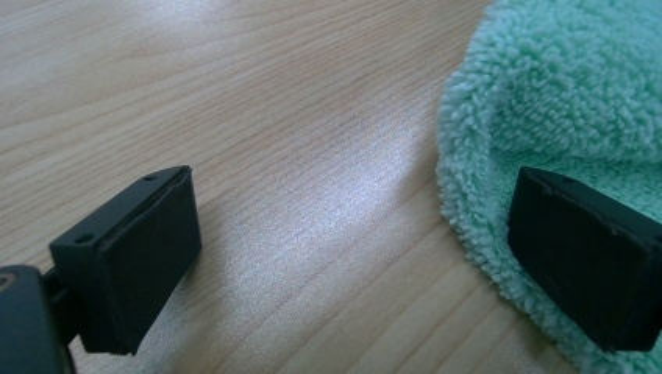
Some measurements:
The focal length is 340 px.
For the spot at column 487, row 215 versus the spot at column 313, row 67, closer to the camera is the spot at column 487, row 215.
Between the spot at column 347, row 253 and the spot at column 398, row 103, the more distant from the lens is the spot at column 398, row 103.
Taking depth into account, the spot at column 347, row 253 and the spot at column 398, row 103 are 5.6 centimeters apart.
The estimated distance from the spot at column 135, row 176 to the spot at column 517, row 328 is 11.8 centimeters.
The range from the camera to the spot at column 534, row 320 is 8.6 centimeters.
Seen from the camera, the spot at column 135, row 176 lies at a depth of 10.4 centimeters.
